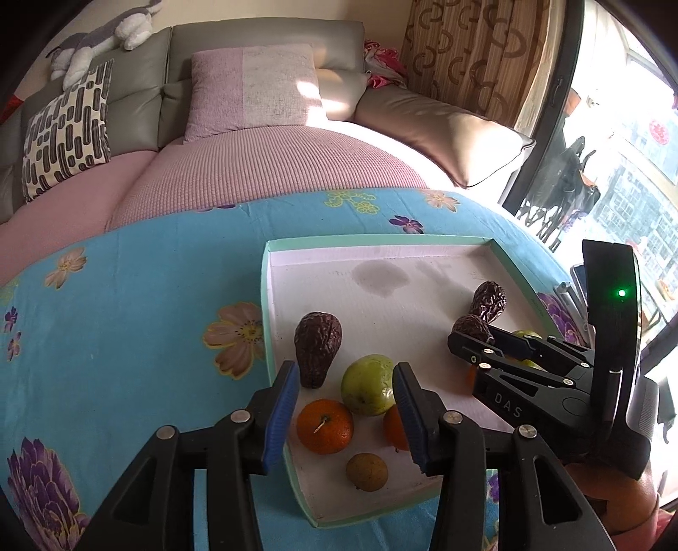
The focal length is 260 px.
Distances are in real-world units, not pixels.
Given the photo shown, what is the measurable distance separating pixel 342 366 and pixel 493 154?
24.82 inches

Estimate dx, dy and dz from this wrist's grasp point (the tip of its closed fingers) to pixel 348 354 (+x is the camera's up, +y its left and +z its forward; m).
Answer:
(-0.009, -0.004, 0.072)

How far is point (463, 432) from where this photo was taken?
0.213ft

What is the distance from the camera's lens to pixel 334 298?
23.7cm

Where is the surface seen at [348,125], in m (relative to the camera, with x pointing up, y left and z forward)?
(0.518, -0.016, 0.654)

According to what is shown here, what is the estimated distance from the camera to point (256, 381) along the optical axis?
180 millimetres

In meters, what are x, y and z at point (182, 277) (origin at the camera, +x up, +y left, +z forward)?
(0.022, 0.164, 0.227)

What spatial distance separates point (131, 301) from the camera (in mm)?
197

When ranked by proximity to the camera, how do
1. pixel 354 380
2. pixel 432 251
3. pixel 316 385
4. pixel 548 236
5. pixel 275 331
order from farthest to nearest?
1. pixel 548 236
2. pixel 432 251
3. pixel 275 331
4. pixel 316 385
5. pixel 354 380

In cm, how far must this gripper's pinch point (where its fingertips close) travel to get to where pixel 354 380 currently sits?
2.7

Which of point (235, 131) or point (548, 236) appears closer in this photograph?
point (235, 131)

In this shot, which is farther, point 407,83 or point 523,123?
point 407,83

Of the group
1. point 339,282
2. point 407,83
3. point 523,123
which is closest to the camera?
point 339,282

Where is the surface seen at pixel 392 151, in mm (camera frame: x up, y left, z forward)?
(344, -113, 530)

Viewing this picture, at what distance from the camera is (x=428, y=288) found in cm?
26.4

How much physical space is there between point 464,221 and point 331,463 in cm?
38.9

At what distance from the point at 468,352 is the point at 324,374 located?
4.19 inches

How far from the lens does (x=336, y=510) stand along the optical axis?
12.6cm

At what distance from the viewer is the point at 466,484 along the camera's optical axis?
0.046m

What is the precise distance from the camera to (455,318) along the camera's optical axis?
0.795ft

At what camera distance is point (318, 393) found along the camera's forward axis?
17.8 cm

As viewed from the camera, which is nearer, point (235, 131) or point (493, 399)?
point (493, 399)

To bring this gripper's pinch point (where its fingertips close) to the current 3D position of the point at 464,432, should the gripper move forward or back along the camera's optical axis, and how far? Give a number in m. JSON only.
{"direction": "back", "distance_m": 0.066}

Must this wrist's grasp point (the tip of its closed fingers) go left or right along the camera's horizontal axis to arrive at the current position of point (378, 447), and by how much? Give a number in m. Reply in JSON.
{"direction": "right", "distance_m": 0.024}

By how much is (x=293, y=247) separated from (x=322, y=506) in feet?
0.718

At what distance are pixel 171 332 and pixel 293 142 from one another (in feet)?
1.538

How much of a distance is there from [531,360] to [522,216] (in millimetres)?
1289
